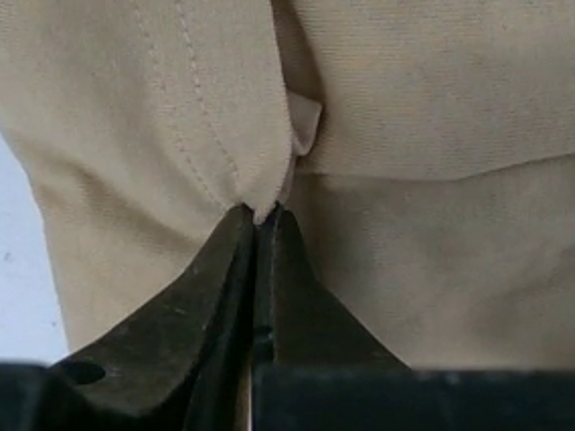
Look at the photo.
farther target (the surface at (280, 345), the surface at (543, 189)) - the surface at (543, 189)
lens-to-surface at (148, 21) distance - 13.3cm
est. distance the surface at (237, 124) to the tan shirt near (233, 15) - 1.9cm
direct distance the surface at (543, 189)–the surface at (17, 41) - 9.8cm
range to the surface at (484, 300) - 14.7cm
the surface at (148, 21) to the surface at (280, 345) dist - 7.0cm
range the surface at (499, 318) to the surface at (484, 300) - 0.5cm
